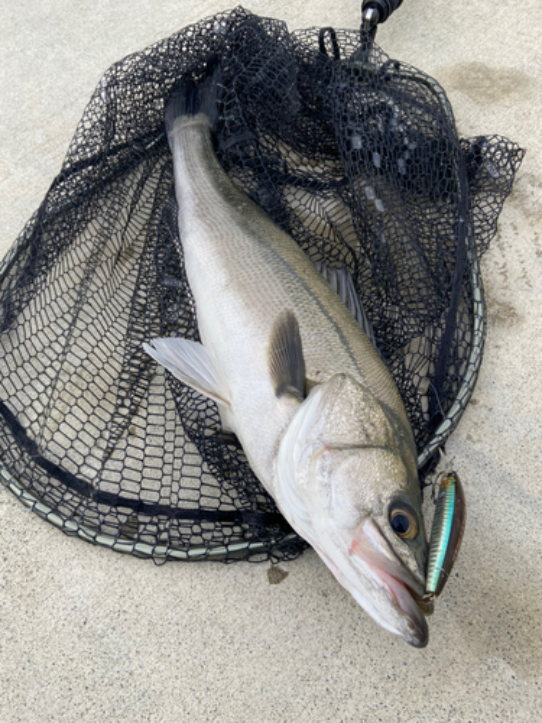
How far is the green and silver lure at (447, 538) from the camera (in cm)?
45.7
